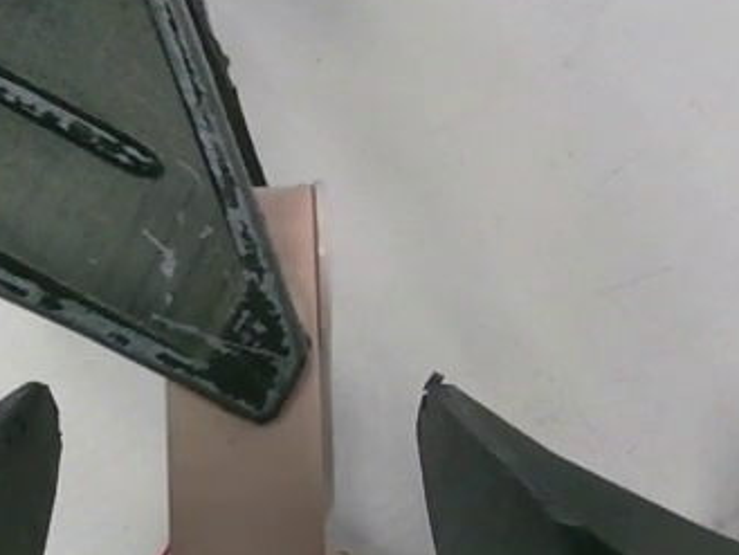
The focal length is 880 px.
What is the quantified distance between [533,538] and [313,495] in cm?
3.5

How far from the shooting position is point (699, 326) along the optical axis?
0.272 m

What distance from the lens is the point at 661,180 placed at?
0.288 m

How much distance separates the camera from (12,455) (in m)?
0.112

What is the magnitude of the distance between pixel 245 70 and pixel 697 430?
18.2cm

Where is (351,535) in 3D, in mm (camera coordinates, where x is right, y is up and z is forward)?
(-5, -74, 249)

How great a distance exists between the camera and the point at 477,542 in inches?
4.55

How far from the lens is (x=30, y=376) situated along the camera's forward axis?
0.263 metres

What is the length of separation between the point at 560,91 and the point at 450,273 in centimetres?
7.4

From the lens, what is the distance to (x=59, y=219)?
0.372 ft

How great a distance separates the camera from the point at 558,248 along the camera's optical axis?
28.0 centimetres

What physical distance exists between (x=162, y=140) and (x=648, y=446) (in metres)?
0.191

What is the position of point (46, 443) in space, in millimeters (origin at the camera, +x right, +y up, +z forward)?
(-51, -26, 131)

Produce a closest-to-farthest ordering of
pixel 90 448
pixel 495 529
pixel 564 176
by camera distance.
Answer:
pixel 495 529 < pixel 90 448 < pixel 564 176

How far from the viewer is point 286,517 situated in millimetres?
119

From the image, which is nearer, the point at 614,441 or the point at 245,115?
the point at 614,441

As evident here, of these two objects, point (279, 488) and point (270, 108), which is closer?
point (279, 488)

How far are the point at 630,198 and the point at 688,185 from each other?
0.061 ft

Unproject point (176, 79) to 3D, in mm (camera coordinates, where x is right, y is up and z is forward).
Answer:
(-25, 26, 113)

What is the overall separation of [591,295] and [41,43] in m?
0.200

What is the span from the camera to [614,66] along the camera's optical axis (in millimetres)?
303

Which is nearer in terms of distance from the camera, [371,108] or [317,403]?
[317,403]

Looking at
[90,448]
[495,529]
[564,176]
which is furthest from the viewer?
[564,176]
